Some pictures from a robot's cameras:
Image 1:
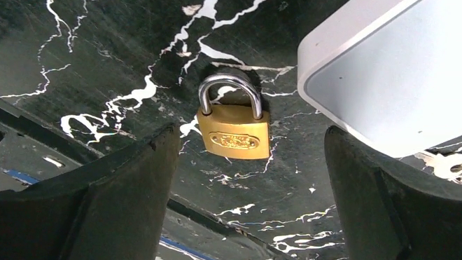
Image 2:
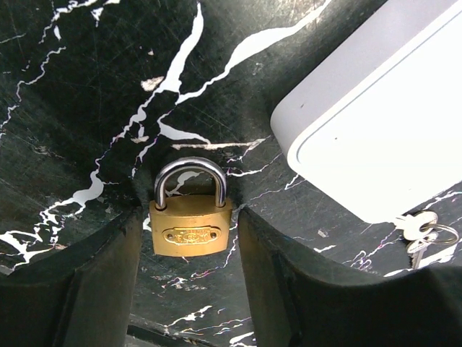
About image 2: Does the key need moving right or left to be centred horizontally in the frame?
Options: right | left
left
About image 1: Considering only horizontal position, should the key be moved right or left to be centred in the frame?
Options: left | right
left
